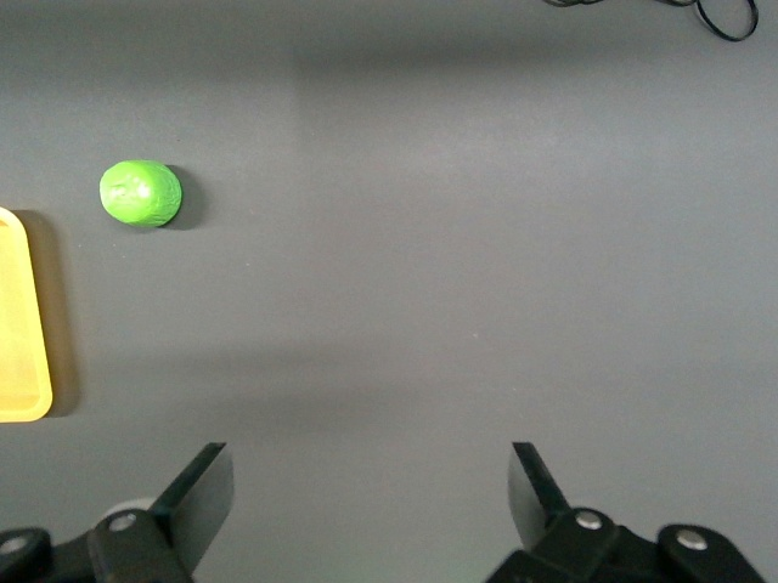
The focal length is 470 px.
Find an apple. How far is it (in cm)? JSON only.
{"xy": [140, 194], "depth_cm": 49.8}
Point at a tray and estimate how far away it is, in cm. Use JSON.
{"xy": [22, 322], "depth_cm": 58.1}
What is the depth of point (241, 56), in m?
0.53
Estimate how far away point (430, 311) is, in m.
0.58
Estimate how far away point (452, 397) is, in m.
0.60
